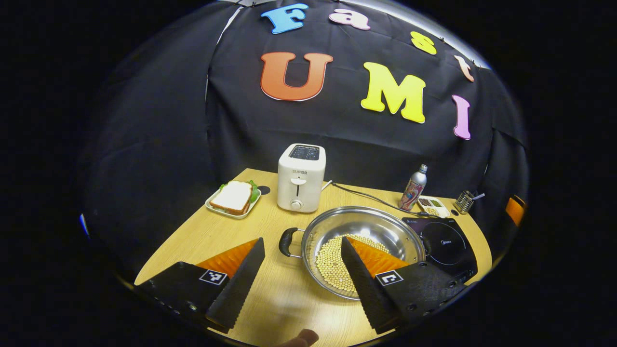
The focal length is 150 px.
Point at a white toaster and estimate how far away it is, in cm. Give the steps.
Pixel: (302, 158)
Opposite edges: (277, 174), (323, 180)
Size in the image = √((323 − 277)² + (180 − 174)²) = 46 px
Physical size ≈ 11.3 cm
Depth = focal length × physical size ÷ size in the image = 150 × 11.3 ÷ 46 = 36.8 cm
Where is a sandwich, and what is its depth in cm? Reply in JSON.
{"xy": [238, 193], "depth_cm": 39.8}
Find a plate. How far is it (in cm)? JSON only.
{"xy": [208, 206], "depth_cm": 35.6}
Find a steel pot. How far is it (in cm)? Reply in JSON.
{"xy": [367, 222], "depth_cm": 34.2}
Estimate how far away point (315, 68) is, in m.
0.489
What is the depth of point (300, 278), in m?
0.234
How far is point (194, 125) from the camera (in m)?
0.493
